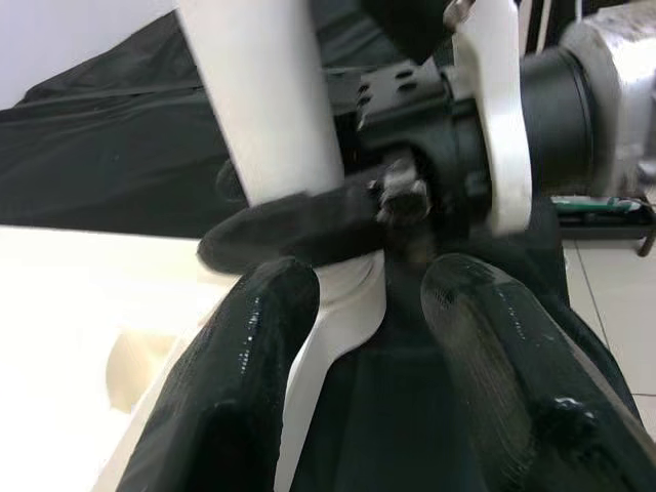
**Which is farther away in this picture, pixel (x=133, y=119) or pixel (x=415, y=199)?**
Pixel (x=133, y=119)

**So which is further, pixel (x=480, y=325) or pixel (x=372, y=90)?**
Pixel (x=372, y=90)

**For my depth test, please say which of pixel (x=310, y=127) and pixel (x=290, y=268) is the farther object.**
Pixel (x=310, y=127)

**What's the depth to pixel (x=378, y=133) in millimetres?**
About 118 mm

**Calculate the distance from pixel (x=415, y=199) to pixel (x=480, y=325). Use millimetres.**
About 49 mm

